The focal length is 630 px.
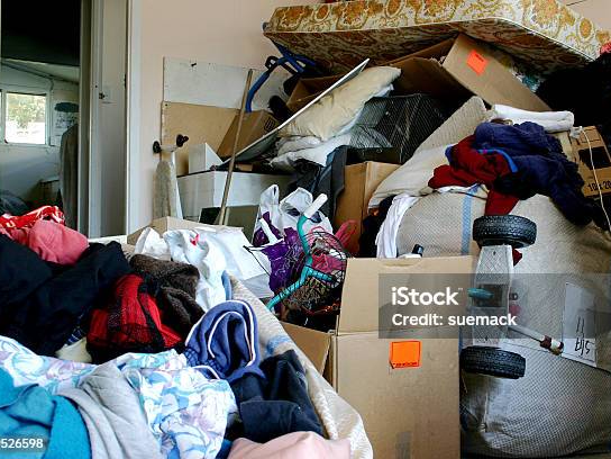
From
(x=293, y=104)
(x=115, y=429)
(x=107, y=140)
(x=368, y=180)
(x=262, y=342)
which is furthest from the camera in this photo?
(x=107, y=140)

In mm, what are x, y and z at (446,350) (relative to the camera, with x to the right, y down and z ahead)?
(380, 325, 1685)

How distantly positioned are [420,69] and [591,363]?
1527mm

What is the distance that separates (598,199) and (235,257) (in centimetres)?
128

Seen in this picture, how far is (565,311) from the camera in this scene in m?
1.87

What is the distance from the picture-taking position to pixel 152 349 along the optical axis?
111 cm

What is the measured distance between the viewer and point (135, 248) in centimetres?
170

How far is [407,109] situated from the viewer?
9.55 feet

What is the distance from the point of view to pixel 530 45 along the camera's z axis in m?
2.69

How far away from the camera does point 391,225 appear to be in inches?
84.3

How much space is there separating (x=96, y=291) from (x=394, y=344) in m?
0.77

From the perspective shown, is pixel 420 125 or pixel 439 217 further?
pixel 420 125

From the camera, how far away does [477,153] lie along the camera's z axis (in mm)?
2025

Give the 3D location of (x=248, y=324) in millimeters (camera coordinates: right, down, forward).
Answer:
(-105, 176, 1163)

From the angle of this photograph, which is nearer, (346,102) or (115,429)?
(115,429)

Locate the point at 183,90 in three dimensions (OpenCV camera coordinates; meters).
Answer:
(-0.70, -0.80, 3.62)

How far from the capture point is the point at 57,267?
1.28 metres

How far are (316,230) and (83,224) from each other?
102 inches

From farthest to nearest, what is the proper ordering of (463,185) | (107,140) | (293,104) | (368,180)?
(107,140), (293,104), (368,180), (463,185)

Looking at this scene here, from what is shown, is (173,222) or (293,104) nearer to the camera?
(173,222)

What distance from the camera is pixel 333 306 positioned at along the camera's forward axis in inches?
70.7

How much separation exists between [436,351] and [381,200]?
2.88 feet

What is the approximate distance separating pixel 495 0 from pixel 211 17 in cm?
181
